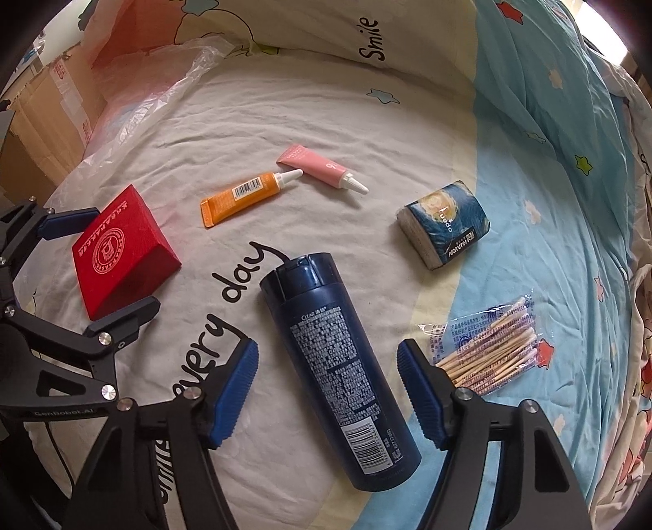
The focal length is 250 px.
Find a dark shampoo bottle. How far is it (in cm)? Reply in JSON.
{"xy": [338, 367], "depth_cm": 10.9}
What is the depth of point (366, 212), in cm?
16.6
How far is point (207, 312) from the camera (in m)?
0.14
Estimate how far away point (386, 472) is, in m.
0.10
